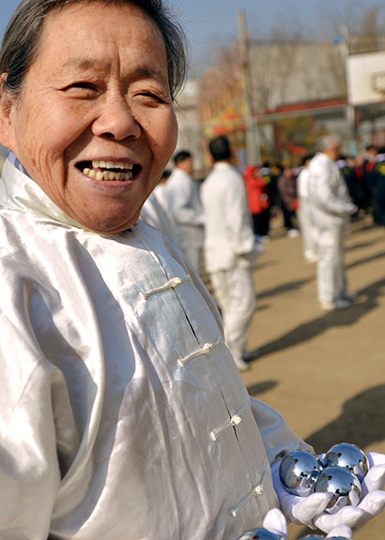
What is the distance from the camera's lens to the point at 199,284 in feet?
4.81

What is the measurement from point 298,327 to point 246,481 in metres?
5.85

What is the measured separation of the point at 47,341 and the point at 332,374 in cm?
458

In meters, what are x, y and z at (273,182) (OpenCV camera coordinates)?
(2.06, -2.23, 16.32)

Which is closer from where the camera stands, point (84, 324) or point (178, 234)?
point (84, 324)

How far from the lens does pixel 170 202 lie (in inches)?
282

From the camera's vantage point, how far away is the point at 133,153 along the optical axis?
113 cm

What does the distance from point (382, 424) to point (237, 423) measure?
3332 millimetres

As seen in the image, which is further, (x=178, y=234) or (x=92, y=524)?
(x=178, y=234)

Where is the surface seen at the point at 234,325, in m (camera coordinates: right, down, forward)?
(0.38, 0.51, 5.74)

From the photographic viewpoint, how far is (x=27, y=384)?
3.02ft

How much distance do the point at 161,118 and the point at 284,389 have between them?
411 centimetres

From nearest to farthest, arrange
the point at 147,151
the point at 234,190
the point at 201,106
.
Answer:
the point at 147,151, the point at 234,190, the point at 201,106

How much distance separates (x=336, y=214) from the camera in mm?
7436

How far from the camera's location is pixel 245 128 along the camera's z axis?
23.4 m

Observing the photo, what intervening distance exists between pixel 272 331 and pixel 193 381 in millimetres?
5853

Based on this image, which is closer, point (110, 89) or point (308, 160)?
point (110, 89)

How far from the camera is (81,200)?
1.12 metres

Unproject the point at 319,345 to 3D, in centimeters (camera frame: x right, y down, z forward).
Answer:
(123, 73, 618)

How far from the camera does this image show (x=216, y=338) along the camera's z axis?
126 cm

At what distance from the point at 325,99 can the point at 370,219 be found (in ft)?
51.8

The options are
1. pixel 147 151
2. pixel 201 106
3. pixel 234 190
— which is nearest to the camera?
pixel 147 151

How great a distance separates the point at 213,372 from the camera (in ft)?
3.91
